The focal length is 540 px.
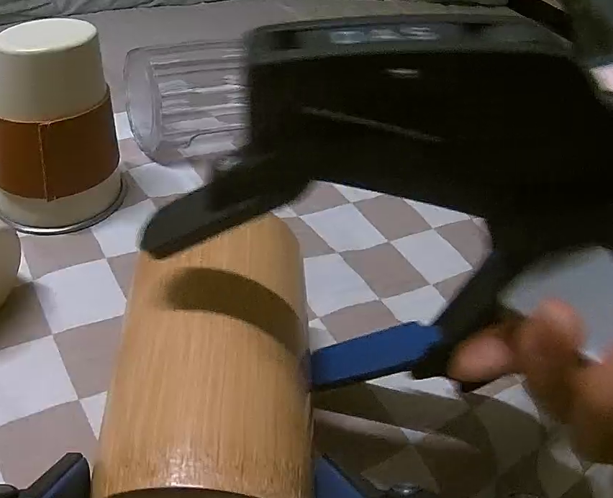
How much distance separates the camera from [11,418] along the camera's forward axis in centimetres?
18.5

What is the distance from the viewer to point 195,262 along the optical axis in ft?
0.556

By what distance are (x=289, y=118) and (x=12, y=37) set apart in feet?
0.643

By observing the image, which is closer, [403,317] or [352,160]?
[352,160]

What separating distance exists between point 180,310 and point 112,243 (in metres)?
0.140

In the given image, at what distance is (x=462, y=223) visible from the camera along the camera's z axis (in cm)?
36.2

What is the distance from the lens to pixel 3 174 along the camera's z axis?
0.838 ft

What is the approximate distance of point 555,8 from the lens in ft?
4.458

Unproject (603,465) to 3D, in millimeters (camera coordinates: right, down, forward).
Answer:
(161, 102, 234)

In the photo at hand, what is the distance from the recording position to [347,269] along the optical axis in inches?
11.73

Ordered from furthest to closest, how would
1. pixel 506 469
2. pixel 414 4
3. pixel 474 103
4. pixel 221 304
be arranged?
pixel 414 4
pixel 506 469
pixel 221 304
pixel 474 103

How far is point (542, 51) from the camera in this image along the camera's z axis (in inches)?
4.22

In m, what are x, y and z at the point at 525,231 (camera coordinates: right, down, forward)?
(0.062, -0.007, 0.143)

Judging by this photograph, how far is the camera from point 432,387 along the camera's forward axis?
0.812 feet

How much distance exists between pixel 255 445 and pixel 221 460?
0.41 inches

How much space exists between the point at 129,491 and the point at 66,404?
0.099 m

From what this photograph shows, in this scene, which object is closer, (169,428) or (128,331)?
(169,428)

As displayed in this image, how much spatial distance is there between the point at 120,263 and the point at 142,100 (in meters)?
0.120

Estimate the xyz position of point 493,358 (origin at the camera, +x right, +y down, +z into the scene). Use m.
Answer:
(0.062, 0.033, 0.166)

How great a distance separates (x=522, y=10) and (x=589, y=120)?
5.322ft

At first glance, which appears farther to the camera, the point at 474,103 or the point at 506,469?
the point at 506,469

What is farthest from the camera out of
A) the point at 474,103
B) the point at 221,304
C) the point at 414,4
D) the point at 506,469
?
the point at 414,4

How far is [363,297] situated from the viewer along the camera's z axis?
11.19 inches
